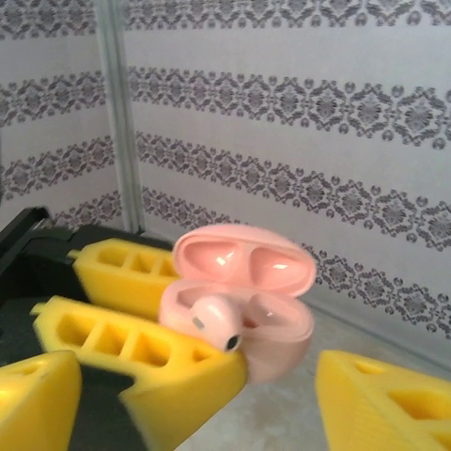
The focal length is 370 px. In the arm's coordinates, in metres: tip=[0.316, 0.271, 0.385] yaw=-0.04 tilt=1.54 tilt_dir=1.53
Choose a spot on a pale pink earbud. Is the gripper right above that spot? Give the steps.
Pale pink earbud: pixel (215, 314)
Spot straight below the gripper: (199, 395)
Error right in the image ≈ 0.005 m
Error up in the image ≈ 0.014 m
Image right, in the arm's axes = (cos(yaw), sin(yaw)) = (cos(-0.04), sin(-0.04)) = (0.999, -0.040)
Image up, in the arm's axes = (-sin(yaw), cos(yaw)) = (0.040, 0.999)
Move = error right * image right + error up * image up = 0.005 * (0.999, -0.040) + 0.014 * (0.040, 0.999) = (0.006, 0.014) m
Target = tip + move = (0.316, 0.271) + (0.006, 0.014) = (0.322, 0.285) m
Length of the move = sqrt(0.006^2 + 0.014^2) = 0.015 m
Lined up (within 0.02 m)? 0.015 < 0.02, so yes
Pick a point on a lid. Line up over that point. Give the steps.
Lid: pixel (231, 254)
Spot straight below the gripper: (199, 395)
Error right in the image ≈ 0.012 m
Error up in the image ≈ 0.041 m
Image right, in the arm's axes = (cos(yaw), sin(yaw)) = (cos(-0.04), sin(-0.04)) = (0.999, -0.040)
Image up, in the arm's axes = (-sin(yaw), cos(yaw)) = (0.040, 0.999)
Move = error right * image right + error up * image up = 0.012 * (0.999, -0.040) + 0.041 * (0.040, 0.999) = (0.014, 0.040) m
Target = tip + move = (0.316, 0.271) + (0.014, 0.040) = (0.330, 0.311) m
Length of the move = sqrt(0.014^2 + 0.040^2) = 0.042 m
Already lined up (within 0.02 m)? 0.042 >= 0.02, so no
